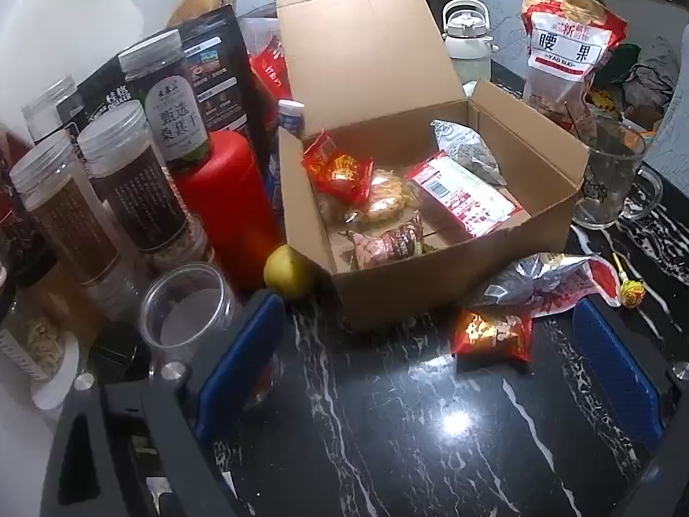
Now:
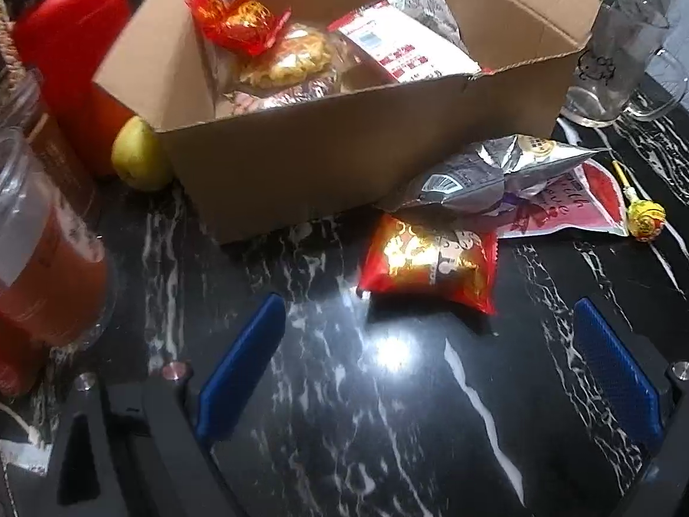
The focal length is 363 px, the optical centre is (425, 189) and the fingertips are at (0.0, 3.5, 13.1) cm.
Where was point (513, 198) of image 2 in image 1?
[540, 292]
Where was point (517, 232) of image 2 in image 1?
[543, 313]
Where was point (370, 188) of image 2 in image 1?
[450, 294]
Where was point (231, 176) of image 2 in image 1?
[372, 296]
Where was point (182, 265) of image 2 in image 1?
[329, 348]
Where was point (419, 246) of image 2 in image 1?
[485, 327]
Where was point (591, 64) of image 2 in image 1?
[590, 189]
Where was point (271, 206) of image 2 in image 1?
[390, 310]
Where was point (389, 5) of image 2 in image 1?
[446, 156]
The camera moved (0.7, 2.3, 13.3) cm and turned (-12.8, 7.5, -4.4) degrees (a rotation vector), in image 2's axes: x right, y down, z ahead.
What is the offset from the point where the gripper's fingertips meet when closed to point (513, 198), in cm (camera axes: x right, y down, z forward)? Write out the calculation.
Same point in image 1: (540, 292)
Lens distortion: too large to triangulate
Depth by eye ≈ 20.0 cm
Right of the camera = (x − centre x) × depth ÷ focal length = (513 − 425) × 20.0 ÷ 363 = 4.8 cm
Down from the camera = (y − centre y) × depth ÷ focal length = (198 − 189) × 20.0 ÷ 363 = 0.5 cm
From the fingertips = (right, down, depth) − fingertips = (4.8, 0.5, 20.0) − (0.0, 3.5, 13.1) = (4.8, -3.0, 6.9) cm
Would the fingertips close on that exact spot? no
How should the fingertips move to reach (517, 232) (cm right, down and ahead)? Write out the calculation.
Same point in image 1: (543, 313)
Lens distortion: too large to triangulate
Depth by eye ≈ 20.4 cm
Right of the camera ≈ 5.3 cm
Down from the camera ≈ 2.5 cm
From the fingertips = (right, down, depth) − fingertips = (5.3, 2.5, 20.4) − (0.0, 3.5, 13.1) = (5.3, -1.0, 7.3) cm
Would the fingertips close on that exact spot? no
